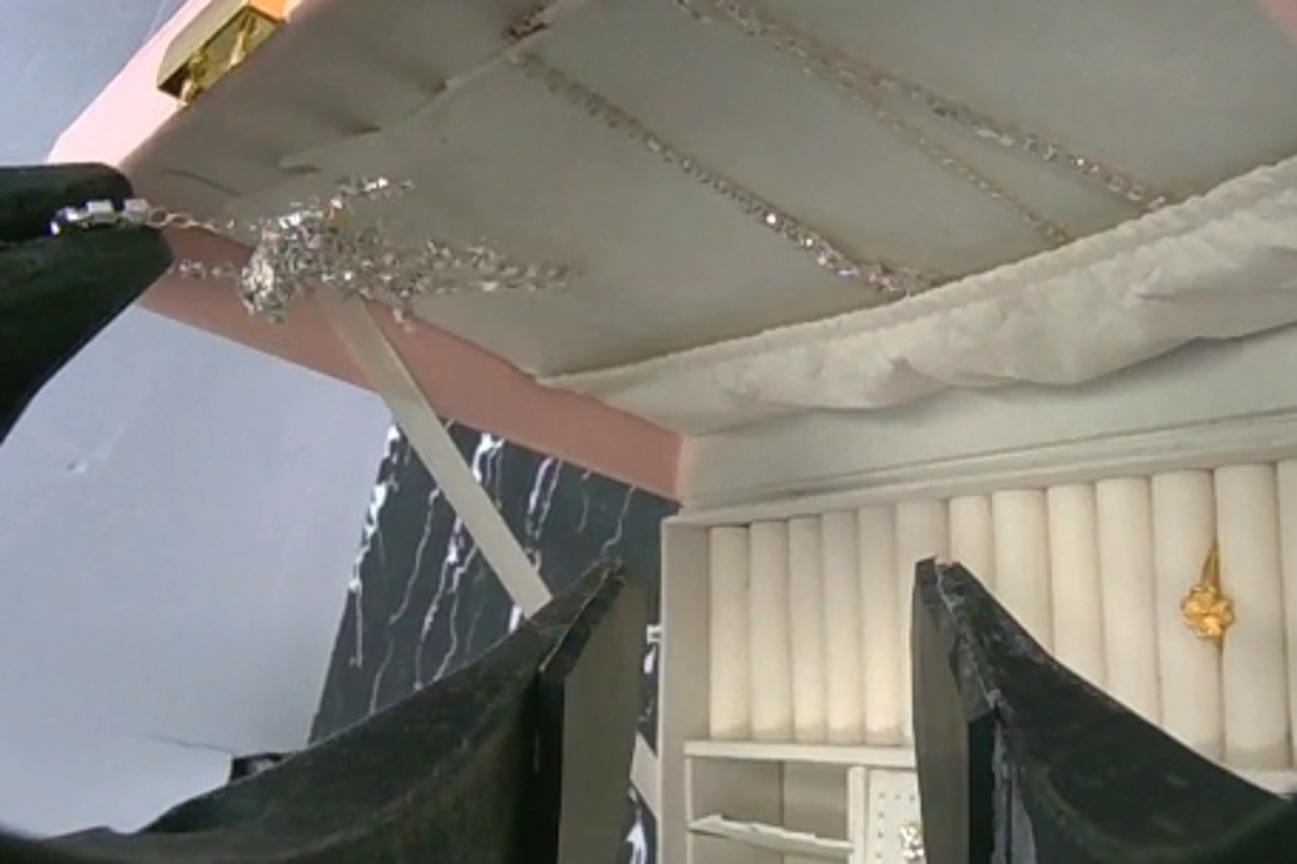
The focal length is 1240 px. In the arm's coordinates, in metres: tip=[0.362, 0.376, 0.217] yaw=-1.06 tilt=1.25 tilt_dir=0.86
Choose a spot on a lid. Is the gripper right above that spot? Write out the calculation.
Lid: at (905, 67)
Where the gripper would land: (1266, 634)
Error right in the picture ≈ 0.005 m (measured parallel to the ground, though from here the point appears left of the landing spot)
Error up in the picture ≈ 0.075 m
Picture right, in the arm's axes = (cos(yaw), sin(yaw)) = (cos(-1.06), sin(-1.06)) = (0.489, -0.872)
Picture up, in the arm's axes = (-sin(yaw), cos(yaw)) = (0.872, 0.489)
Move = error right × picture right + error up × picture up = 0.005 × (0.489, -0.872) + 0.075 × (0.872, 0.489) = (0.068, 0.032) m
Target = tip + move = (0.362, 0.376) + (0.068, 0.032) = (0.430, 0.408) m
Length of the move = √(0.068² + 0.032²) = 0.075 m
Lined up (within 0.02 m)? 0.075 ≥ 0.02, so no
